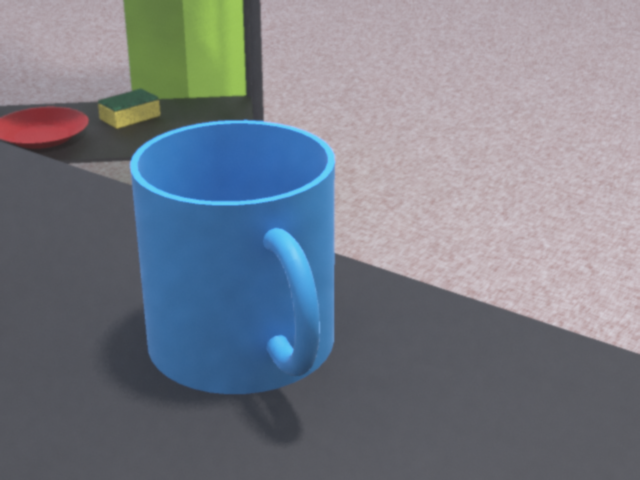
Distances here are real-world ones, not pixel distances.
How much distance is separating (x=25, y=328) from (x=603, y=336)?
1334 millimetres

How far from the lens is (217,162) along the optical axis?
50.4 cm

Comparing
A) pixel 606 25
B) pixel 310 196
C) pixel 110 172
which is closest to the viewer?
pixel 310 196

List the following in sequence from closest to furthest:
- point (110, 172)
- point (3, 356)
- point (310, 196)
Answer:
point (310, 196) → point (3, 356) → point (110, 172)

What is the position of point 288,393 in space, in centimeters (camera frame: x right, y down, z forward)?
(-1.4, 6.8, 46.6)

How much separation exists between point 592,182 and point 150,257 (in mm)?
1870

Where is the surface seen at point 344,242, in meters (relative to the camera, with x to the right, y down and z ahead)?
(0.046, 0.005, 1.974)

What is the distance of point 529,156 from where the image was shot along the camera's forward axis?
7.609ft

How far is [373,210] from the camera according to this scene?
209.0 centimetres

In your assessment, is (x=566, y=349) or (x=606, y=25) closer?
(x=566, y=349)

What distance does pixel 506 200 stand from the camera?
2.128 meters

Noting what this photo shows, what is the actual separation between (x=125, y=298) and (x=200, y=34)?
1.480 meters

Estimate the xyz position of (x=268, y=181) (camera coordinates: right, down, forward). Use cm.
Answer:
(-2.5, -2.8, 50.8)

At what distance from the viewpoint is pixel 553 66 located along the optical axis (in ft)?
9.317

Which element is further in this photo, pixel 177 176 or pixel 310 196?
pixel 177 176

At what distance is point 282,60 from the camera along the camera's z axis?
2.886 m

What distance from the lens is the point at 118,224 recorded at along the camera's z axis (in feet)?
1.991

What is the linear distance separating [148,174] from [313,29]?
8.937 ft

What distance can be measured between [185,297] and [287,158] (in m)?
0.091

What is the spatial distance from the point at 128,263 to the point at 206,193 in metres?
0.083

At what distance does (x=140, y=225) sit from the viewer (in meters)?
0.451

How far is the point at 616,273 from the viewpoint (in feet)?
6.142

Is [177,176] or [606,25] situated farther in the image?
[606,25]
